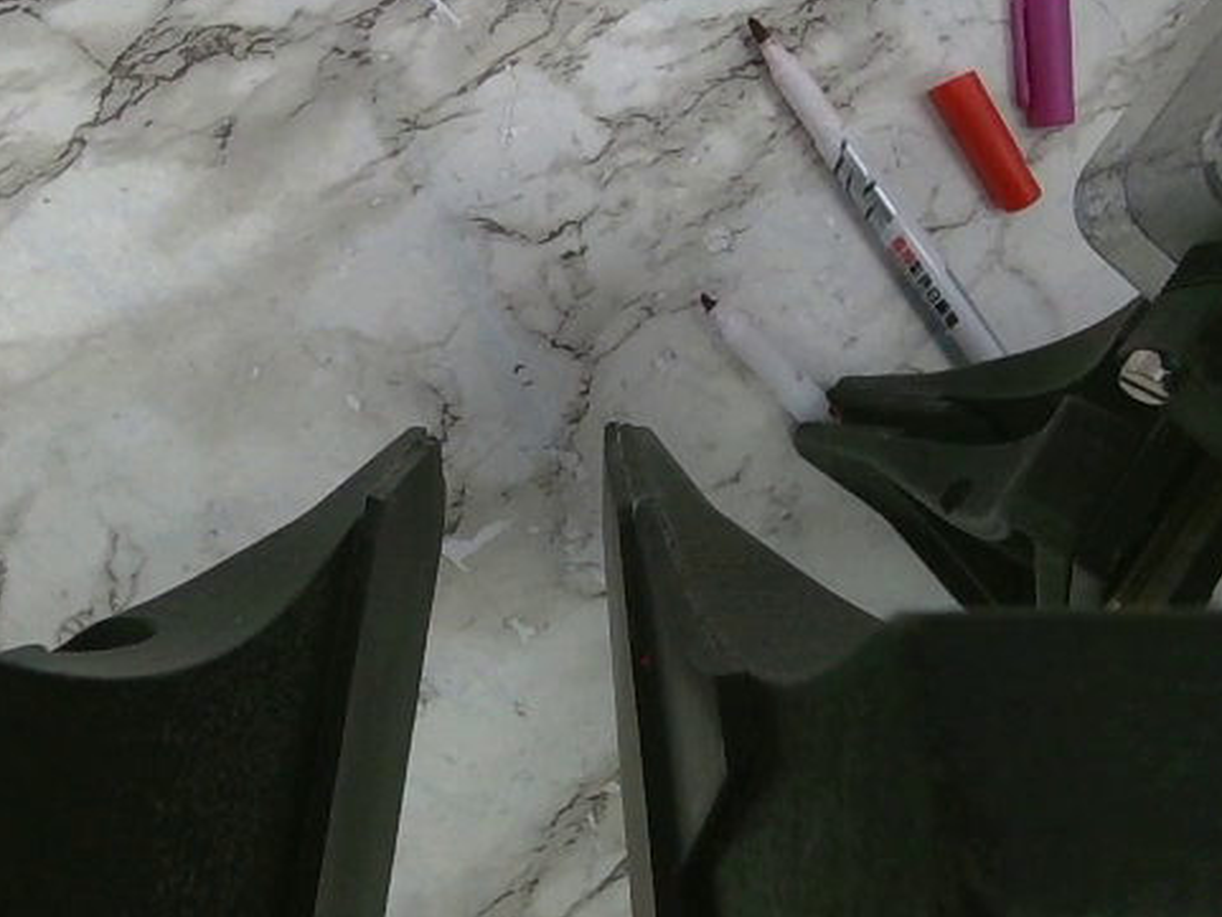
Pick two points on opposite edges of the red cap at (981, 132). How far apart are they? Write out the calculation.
True span ≈ 4.1 cm
Endpoints: (950, 80), (1026, 206)
Span in the image = √((1026 - 950)² + (206 - 80)²) = 147 px
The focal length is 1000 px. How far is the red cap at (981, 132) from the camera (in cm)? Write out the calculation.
Depth = focal length · true span / span in the image = 1000 · 4.1 / 147 = 27.9 cm
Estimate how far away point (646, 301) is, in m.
0.25
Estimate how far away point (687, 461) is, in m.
0.26
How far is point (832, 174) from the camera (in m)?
0.26
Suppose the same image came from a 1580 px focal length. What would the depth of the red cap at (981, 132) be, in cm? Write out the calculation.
Depth = focal length · true span / span in the image = 1580 · 4.1 / 147 = 44.1 cm
